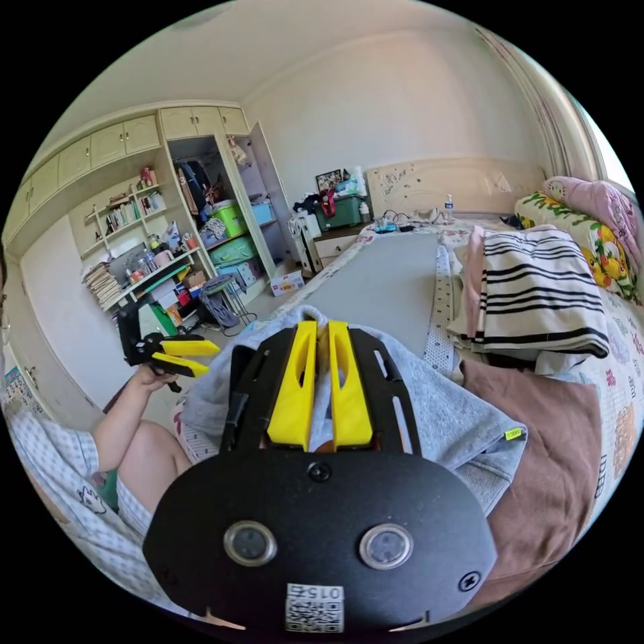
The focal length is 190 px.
**how far the spot at [174, 258] from the spot at [490, 316]
Give it in meters.**
3.09 m

**Depth reading at the spot at [252, 260] (meters)?**
3.07 m

**From where the camera sits, does the spot at [251, 286] lie nearer than the spot at [370, 202]?**
Nope

**I want to know how far the spot at [257, 251] is from the spot at [252, 260]. Give it in meters.**
0.31 m

**Find the depth of the spot at [174, 258]. Give it in meters.**
1.99 m

**Is it the spot at [490, 316] or the spot at [198, 198] that's closer to the camera?**
The spot at [490, 316]

**Tell me how far into the scene the spot at [257, 251] sits, measured from the camera. Give it in meters.**
2.82 m

**dist the spot at [198, 198] to the spot at [370, 202] (meters)?**
2.49 m

